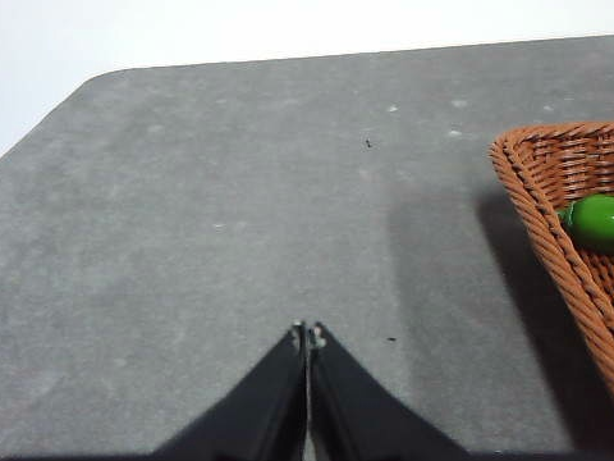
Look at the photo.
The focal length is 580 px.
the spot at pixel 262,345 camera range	0.306 m
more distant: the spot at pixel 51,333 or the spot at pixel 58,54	the spot at pixel 58,54
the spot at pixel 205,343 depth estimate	0.310 m
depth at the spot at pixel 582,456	0.058 m
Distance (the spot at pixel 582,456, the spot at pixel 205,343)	0.268 m
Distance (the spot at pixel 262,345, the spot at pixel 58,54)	0.586 m
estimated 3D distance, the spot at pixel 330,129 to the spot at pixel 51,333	0.306 m
